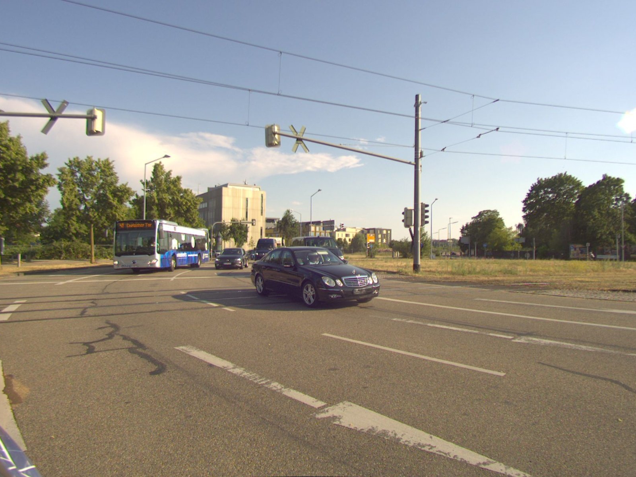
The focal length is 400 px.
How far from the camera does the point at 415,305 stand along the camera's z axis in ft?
32.7

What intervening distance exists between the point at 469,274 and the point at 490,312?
1086cm

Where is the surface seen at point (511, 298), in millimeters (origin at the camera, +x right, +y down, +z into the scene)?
(5534, 1660, 11477)

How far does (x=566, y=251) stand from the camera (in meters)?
78.8

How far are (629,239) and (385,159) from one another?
252 feet

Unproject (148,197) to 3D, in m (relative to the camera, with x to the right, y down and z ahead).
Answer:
(-17.44, -4.12, 40.45)

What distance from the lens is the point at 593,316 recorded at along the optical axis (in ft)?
27.7

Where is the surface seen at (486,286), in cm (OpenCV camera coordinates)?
(630, 173, 1497)

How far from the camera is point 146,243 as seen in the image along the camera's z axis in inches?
984

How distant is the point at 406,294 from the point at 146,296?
804 centimetres

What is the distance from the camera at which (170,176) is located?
4258 centimetres

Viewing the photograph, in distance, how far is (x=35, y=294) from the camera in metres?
13.0

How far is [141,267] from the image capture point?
71.6ft

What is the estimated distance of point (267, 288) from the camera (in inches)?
487

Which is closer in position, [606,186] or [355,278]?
[355,278]

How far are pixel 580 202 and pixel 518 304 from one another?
8305 cm

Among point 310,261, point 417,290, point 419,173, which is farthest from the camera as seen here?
point 419,173

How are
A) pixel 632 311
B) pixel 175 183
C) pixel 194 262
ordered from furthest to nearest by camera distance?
pixel 175 183 > pixel 194 262 > pixel 632 311

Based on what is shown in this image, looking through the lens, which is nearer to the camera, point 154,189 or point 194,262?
point 194,262

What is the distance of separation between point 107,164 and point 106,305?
27.6m

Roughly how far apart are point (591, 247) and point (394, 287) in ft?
255

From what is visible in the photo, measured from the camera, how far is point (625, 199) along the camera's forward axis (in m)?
76.6

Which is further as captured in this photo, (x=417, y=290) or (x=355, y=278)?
(x=417, y=290)
